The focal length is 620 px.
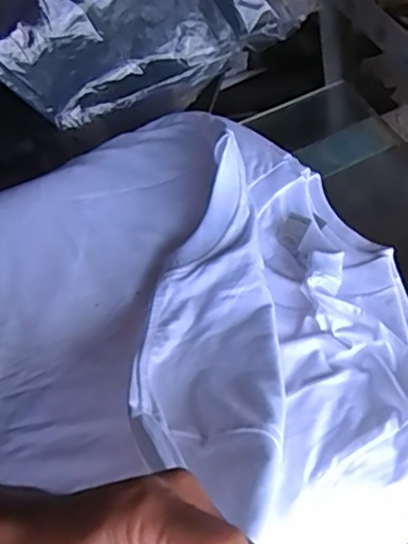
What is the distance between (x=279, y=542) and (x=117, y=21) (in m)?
0.59

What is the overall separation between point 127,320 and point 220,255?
0.11 m

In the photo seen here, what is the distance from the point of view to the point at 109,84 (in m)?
0.78

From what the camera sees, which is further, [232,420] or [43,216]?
[43,216]

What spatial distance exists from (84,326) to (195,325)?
0.11 m

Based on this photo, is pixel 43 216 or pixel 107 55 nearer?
pixel 43 216

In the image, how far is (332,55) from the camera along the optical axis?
4.808ft

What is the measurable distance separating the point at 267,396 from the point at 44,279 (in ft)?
0.85

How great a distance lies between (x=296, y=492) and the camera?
1.578ft

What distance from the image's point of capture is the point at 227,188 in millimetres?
623

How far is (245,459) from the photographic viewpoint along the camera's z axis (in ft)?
1.37

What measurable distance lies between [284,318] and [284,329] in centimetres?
1.2

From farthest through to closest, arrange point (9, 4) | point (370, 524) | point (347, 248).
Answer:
point (9, 4) > point (347, 248) > point (370, 524)

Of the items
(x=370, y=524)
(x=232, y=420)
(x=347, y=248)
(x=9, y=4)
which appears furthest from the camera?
(x=9, y=4)

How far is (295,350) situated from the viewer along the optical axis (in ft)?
1.83

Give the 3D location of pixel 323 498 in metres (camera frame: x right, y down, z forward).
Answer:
(0.092, 0.173, 0.485)

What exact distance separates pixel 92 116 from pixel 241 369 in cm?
42.1

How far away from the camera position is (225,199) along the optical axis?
0.62 m

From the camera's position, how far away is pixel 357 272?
59.4 cm

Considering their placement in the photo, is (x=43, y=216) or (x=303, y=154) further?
(x=303, y=154)

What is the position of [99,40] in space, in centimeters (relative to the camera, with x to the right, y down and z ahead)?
(-12.6, -28.1, 74.2)

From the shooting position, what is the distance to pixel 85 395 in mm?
550

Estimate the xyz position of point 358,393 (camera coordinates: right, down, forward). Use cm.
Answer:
(13.0, 10.2, 52.9)
